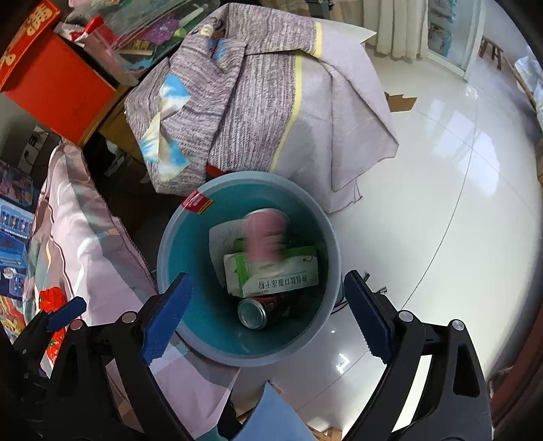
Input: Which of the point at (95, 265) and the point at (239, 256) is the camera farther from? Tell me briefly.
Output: The point at (239, 256) is farther.
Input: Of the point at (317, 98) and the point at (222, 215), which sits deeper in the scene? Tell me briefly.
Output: Probably the point at (222, 215).
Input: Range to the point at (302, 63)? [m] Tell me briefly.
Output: The point at (302, 63) sits about 0.245 m away.
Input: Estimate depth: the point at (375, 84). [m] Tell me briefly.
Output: Somewhere near 0.300 m.
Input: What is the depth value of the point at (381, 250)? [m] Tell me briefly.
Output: That's 0.565 m.
